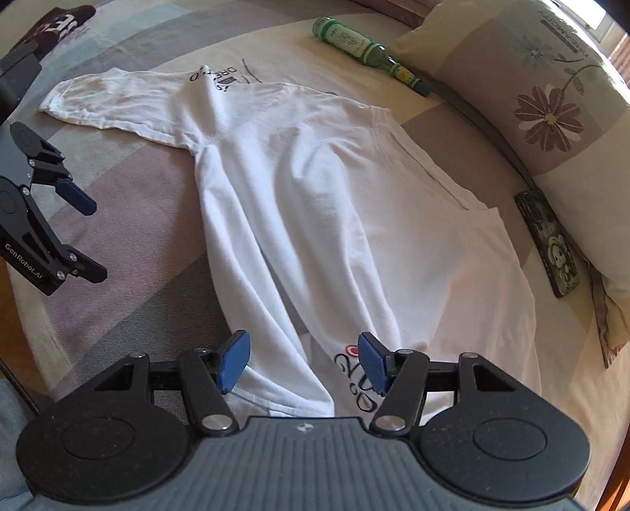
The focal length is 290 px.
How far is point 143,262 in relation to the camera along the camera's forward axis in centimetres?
23.3

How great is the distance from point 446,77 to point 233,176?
0.383 metres

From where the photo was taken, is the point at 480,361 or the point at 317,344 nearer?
the point at 480,361

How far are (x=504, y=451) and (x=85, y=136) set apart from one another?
1.528 ft

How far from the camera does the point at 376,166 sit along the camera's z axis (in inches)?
11.99

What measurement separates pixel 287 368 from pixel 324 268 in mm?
87

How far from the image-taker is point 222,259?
223 millimetres

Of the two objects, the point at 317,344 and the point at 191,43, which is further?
the point at 191,43

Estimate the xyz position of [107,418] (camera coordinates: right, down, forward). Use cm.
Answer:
(-4.5, 3.4, 5.0)

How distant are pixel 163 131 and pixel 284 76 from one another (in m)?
0.196

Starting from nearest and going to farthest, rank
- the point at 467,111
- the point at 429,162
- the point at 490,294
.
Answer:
the point at 490,294 < the point at 429,162 < the point at 467,111

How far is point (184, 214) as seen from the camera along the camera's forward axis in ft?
0.842

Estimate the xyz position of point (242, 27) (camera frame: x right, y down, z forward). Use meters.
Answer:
(-0.121, -0.476, 0.416)

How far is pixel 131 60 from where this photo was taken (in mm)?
352

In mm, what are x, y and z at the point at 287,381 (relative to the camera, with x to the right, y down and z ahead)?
(-11, 74, 185)

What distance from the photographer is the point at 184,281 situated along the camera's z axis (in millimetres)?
234

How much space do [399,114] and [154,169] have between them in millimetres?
323

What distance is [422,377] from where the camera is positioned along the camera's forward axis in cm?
7.7

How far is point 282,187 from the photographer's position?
0.278 m

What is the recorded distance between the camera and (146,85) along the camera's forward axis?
12.77 inches

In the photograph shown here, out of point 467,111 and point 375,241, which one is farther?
point 467,111

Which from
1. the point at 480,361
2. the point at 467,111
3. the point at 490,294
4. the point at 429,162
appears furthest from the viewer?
the point at 467,111

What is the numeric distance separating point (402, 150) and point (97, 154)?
0.376 metres
